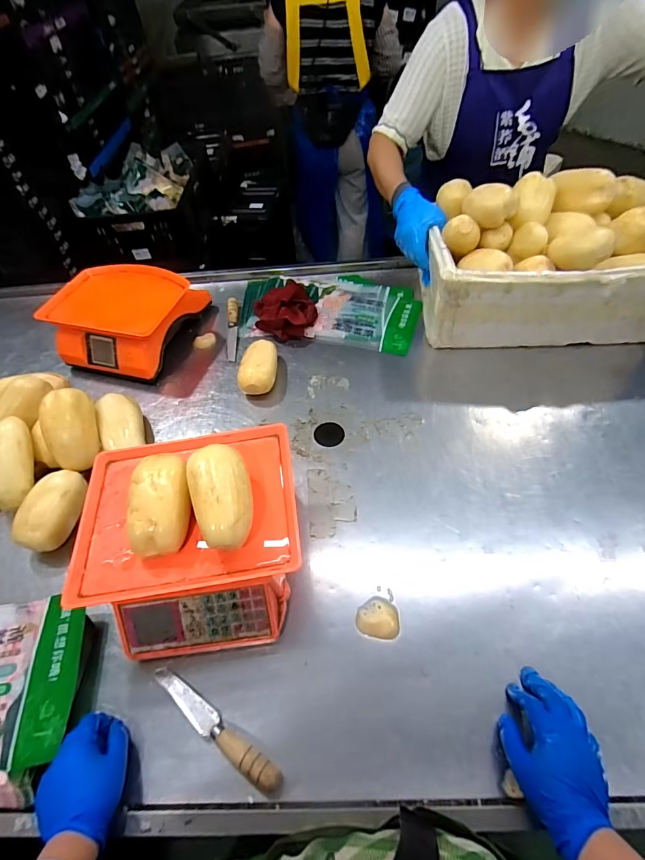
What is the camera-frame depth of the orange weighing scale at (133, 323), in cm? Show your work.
Opposite edges: (36, 311), (205, 310)
Physical size across the line of sight ≈ 39.1 cm
Size in the image = √((205 - 36)² + (311 - 310)²) = 169 px
Focal length ≈ 420 px
Depth = focal length · physical size / size in the image = 420 · 39.1 / 169 = 97.2 cm
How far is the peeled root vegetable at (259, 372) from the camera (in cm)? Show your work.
Opposite edges: (257, 339), (257, 397)
Physical size across the line of sight ≈ 12.1 cm
Size in the image = 397 - 339 = 58 px
Depth = focal length · physical size / size in the image = 420 · 12.1 / 58 = 87.6 cm
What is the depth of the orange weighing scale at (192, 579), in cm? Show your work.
Opposite edges: (68, 562), (303, 562)
Physical size across the line of sight ≈ 34.6 cm
Size in the image = 303 - 68 = 235 px
Depth = focal length · physical size / size in the image = 420 · 34.6 / 235 = 61.8 cm
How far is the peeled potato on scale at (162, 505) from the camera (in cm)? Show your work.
Opposite edges: (158, 454), (158, 556)
Physical size across the line of sight ≈ 13.5 cm
Size in the image = 556 - 454 = 102 px
Depth = focal length · physical size / size in the image = 420 · 13.5 / 102 = 55.6 cm
